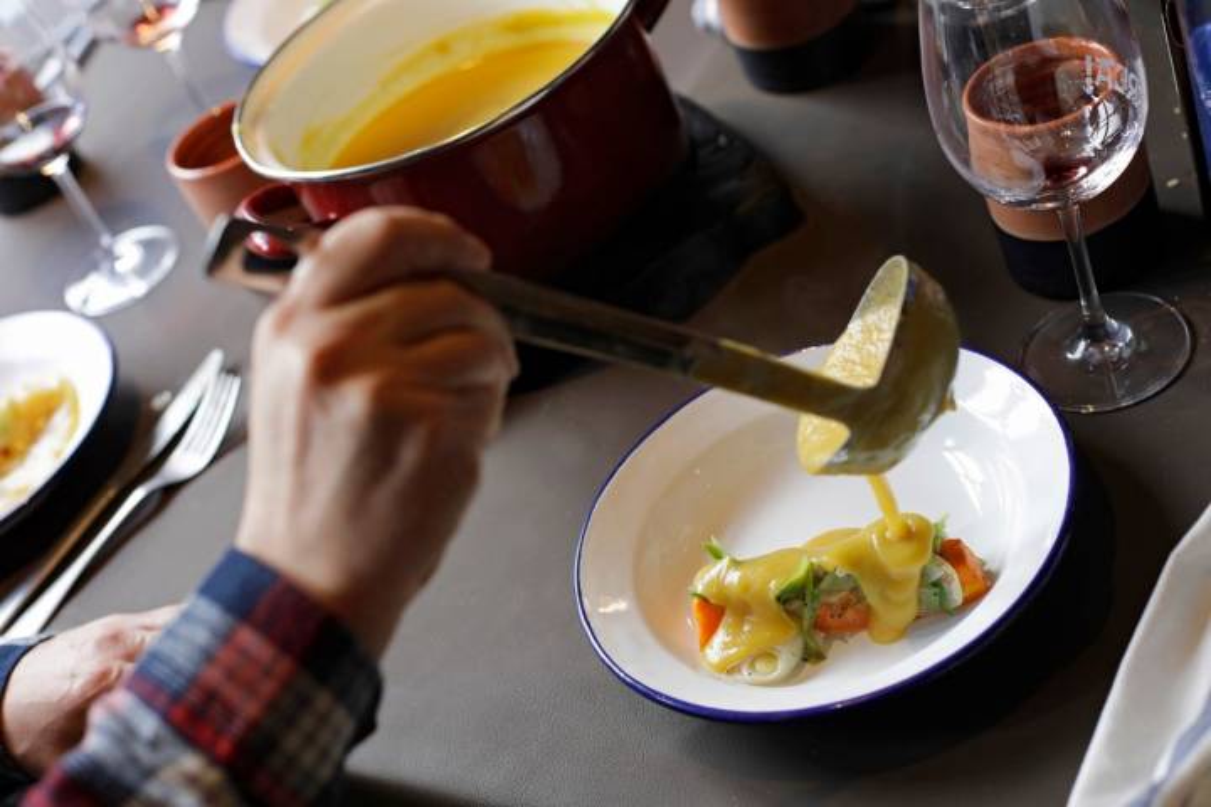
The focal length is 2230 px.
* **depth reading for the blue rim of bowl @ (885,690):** 36.9 inches
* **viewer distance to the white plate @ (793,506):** 43.1 inches
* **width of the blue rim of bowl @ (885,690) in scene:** 8.1 inches
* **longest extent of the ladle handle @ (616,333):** 9.7 inches
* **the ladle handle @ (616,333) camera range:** 32.4 inches
